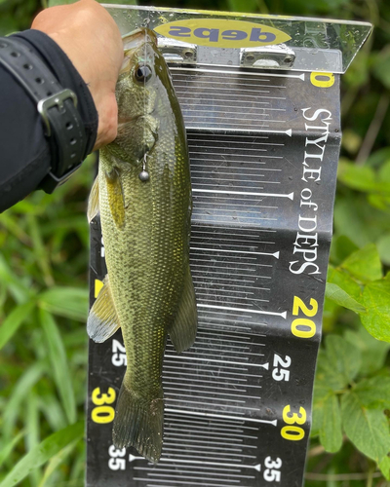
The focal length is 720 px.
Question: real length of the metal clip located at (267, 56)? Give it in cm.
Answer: 4.4 cm

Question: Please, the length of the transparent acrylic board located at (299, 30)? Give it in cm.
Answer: 20.7 cm

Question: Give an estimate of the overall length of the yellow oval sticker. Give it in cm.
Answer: 10.7 cm

